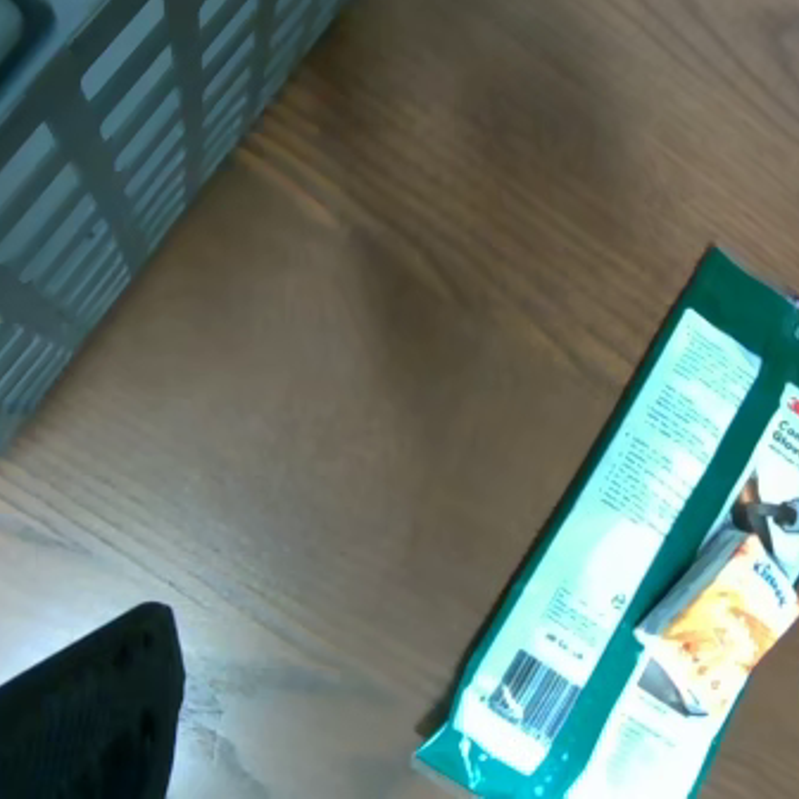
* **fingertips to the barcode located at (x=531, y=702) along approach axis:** 185 millimetres
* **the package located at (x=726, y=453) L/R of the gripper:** right
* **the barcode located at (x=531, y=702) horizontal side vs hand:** right
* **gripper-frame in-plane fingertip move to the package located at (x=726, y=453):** 119 millimetres right, 144 millimetres down
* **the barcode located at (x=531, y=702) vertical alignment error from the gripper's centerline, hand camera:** 224 millimetres down
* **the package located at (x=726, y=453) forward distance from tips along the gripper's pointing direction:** 275 millimetres
